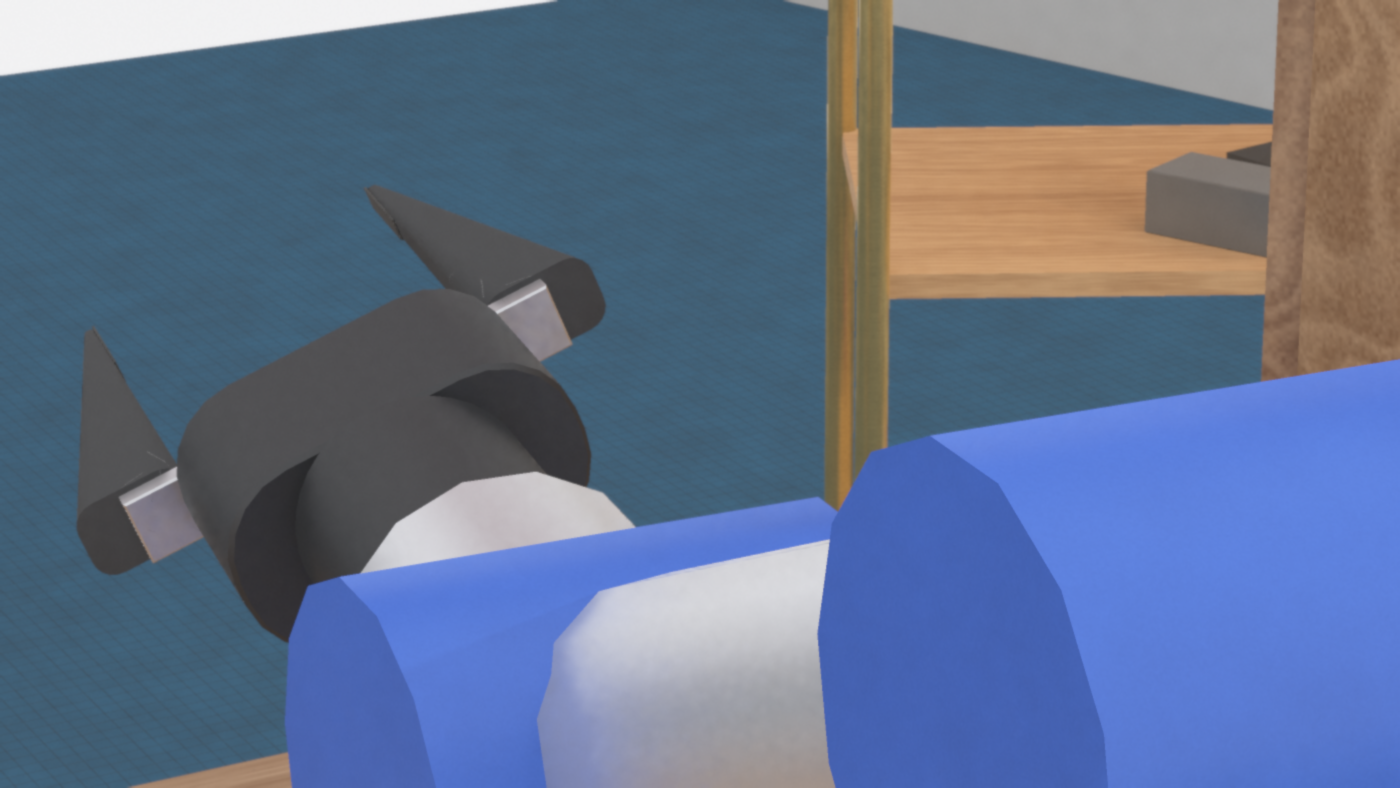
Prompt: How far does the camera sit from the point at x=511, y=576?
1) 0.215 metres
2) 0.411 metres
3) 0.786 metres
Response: 3

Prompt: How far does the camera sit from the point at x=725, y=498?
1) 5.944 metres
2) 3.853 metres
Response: 2

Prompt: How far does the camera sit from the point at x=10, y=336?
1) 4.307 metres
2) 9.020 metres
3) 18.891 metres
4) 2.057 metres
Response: 1

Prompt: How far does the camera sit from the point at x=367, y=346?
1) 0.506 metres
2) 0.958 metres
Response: 2

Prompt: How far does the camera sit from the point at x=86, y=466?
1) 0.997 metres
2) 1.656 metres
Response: 1

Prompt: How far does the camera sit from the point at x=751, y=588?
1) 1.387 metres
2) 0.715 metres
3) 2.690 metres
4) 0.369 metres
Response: 2

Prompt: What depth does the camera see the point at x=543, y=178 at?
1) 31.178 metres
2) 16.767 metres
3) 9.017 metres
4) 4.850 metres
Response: 4

